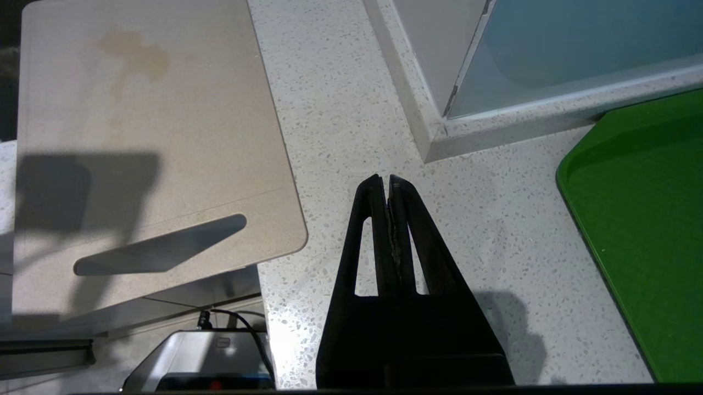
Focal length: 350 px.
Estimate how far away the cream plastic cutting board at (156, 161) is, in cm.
34.9
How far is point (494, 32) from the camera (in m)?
0.220
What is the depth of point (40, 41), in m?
0.393
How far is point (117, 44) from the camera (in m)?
0.392
